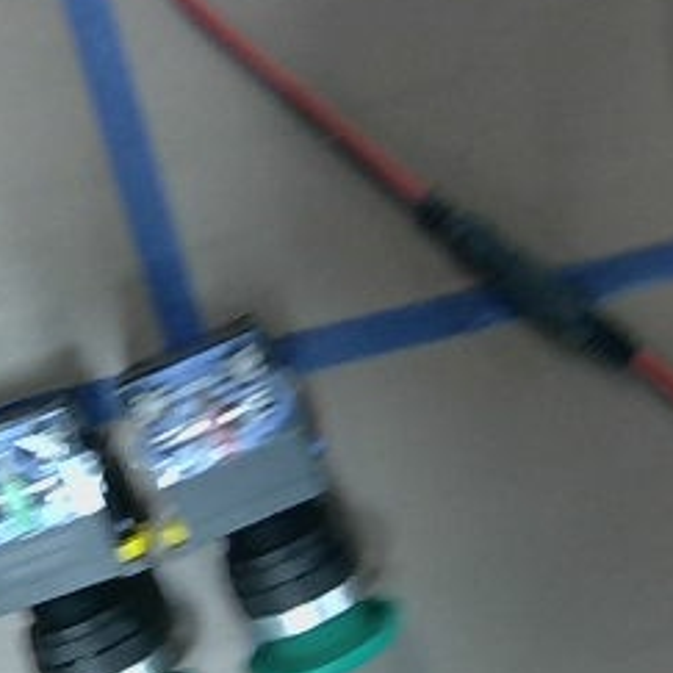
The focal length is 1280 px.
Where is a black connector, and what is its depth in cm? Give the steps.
Pixel: (533, 286)
Edge pixels: (419, 208), (630, 360)
Size in pixels = sqrt((630 - 419)**2 + (360 - 208)**2) = 260 px
Actual size ~ 5.9 cm
Distance = focal length * actual size / size in pixels = 1280 * 5.9 / 260 = 29.0 cm
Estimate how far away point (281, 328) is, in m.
0.293
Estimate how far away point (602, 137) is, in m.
0.286
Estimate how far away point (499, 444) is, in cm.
30.1
